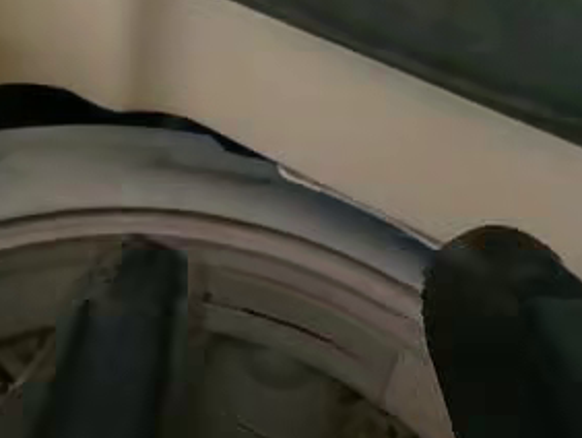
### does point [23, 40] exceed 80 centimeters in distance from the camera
No

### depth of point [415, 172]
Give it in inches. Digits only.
13.9

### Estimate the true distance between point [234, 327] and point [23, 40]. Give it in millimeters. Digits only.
199

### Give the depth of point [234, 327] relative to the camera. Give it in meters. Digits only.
0.488

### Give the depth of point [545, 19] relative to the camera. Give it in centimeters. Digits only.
31.2

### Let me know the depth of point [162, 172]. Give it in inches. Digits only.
17.8

